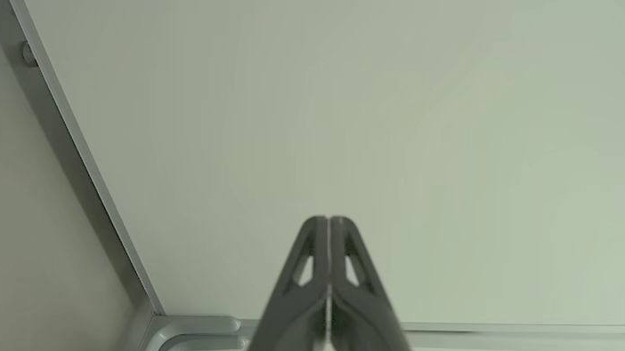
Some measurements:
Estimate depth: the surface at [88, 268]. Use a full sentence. The surface at [88, 268] lies at roughly 78.7 cm from the camera.
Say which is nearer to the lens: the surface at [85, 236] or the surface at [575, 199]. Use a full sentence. Between the surface at [575, 199] and the surface at [85, 236], the nearer to the camera turns out to be the surface at [575, 199].
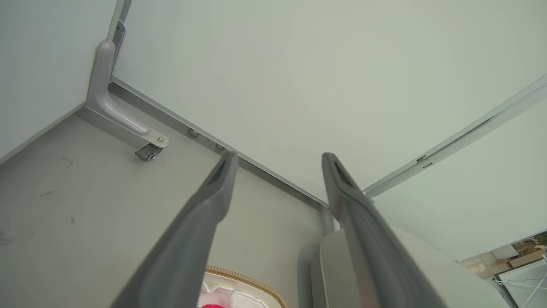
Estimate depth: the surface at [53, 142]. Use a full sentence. The surface at [53, 142] lies at roughly 45.6 cm from the camera.
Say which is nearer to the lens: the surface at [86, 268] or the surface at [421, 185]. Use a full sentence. Between the surface at [421, 185] and the surface at [86, 268], the nearer to the camera turns out to be the surface at [86, 268].
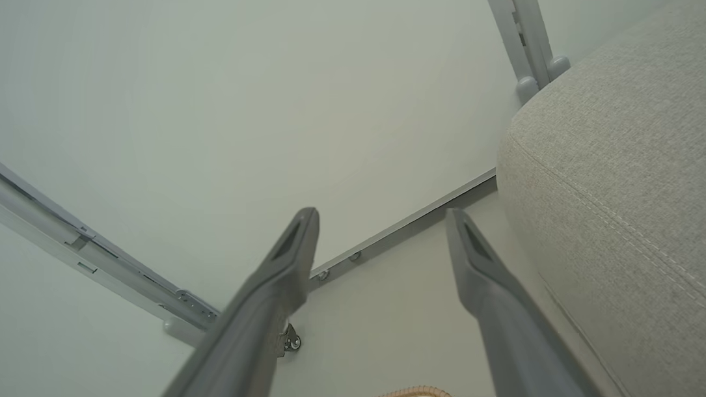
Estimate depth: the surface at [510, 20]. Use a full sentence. The surface at [510, 20] lies at roughly 55.7 cm from the camera.
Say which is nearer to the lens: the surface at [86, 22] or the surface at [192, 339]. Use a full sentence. Between the surface at [192, 339] and the surface at [86, 22], the nearer to the camera turns out to be the surface at [86, 22].
